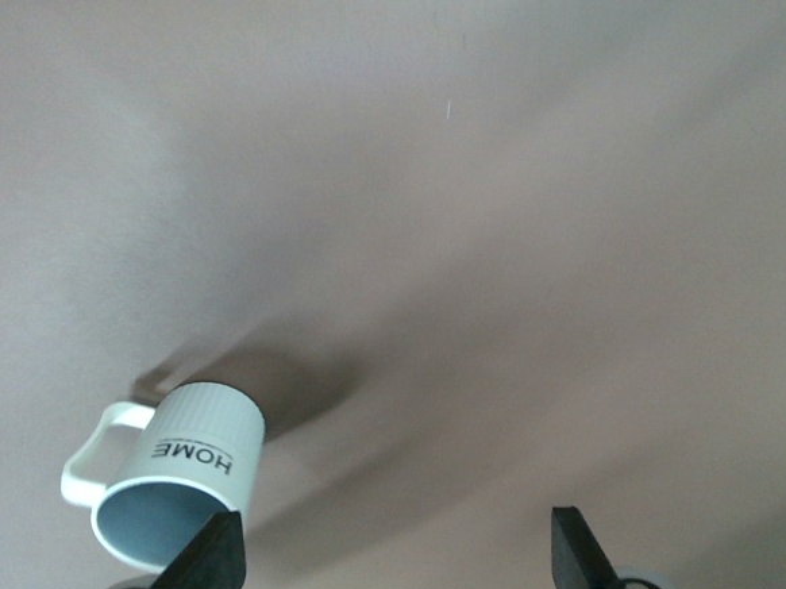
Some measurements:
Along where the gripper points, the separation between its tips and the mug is 9.6 centimeters.
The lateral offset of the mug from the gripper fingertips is 11.1 centimeters left.
